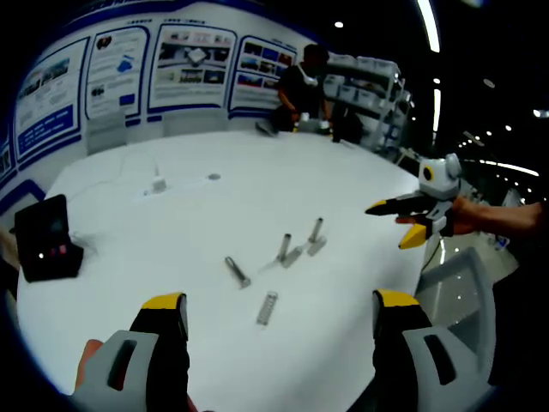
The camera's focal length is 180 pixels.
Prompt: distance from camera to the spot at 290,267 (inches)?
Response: Around 12.0 in.

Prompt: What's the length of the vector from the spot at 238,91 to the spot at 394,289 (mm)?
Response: ~2420 mm

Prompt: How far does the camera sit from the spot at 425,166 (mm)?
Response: Around 233 mm.

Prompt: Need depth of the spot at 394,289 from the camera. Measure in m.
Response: Roughly 0.288 m.

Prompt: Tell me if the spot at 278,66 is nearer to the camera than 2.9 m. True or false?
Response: True

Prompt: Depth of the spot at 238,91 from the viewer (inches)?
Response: That's 74.9 in.

